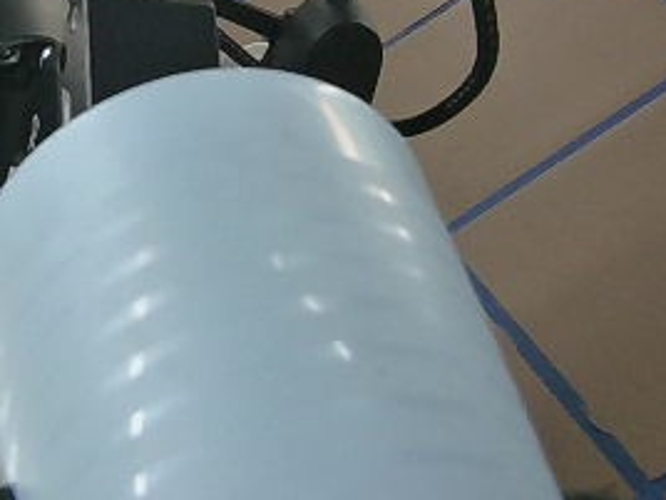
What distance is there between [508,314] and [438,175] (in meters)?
0.150

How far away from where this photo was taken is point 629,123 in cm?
75.8

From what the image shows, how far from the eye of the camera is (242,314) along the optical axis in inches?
5.37

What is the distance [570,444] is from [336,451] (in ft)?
1.662

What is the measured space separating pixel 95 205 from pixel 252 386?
0.116ft

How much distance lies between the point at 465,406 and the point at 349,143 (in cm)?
4.1

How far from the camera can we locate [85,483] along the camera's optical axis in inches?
5.30

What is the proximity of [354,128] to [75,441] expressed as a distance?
58 millimetres

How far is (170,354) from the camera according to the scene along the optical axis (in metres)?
0.135

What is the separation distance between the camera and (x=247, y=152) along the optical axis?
151mm

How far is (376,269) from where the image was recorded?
146 mm

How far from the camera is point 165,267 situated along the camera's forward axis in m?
0.142

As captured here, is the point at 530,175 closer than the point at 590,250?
No

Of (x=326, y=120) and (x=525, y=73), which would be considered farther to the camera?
(x=525, y=73)

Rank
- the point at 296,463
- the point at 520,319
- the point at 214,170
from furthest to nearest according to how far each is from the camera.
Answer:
the point at 520,319 → the point at 214,170 → the point at 296,463

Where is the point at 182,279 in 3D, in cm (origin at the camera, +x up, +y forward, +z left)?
(-0.4, 14.0, 1.8)

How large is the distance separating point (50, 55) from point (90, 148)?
105 mm

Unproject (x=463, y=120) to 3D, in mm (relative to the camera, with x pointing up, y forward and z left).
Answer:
(93, 838, -93)

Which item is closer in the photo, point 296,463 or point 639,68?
point 296,463

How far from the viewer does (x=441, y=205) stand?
30.98 inches

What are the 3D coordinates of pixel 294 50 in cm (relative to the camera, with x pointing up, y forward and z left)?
(5.2, 30.3, 1.0)

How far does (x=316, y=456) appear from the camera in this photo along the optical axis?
12.6cm

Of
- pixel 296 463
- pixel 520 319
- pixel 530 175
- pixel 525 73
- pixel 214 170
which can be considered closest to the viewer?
pixel 296 463
